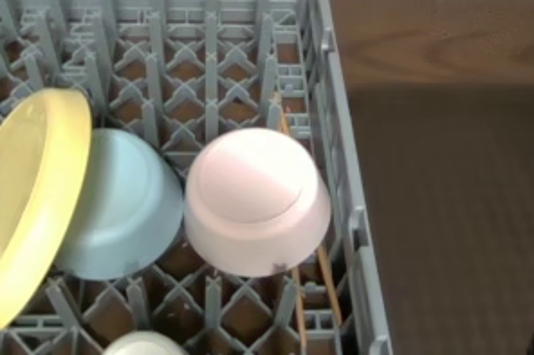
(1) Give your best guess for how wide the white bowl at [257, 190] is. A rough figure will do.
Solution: 106 mm
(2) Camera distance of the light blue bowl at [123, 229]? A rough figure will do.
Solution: 414 mm
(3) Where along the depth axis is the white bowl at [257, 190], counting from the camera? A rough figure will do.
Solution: 430 mm
